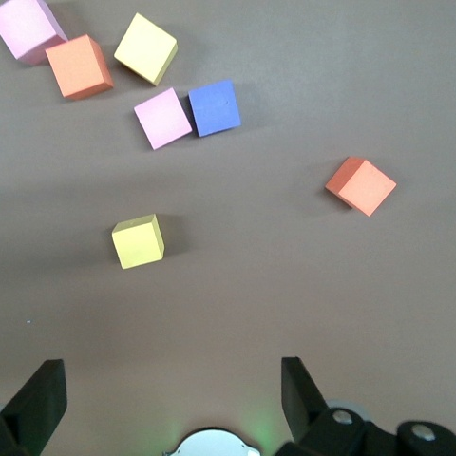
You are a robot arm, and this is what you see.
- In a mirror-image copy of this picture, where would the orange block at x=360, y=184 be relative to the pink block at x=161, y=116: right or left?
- Left.
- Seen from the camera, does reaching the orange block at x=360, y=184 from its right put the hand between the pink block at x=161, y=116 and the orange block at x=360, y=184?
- No.
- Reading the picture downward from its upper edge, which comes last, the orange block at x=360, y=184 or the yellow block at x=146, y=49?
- The orange block.
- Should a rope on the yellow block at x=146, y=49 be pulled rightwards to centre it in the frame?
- Yes.
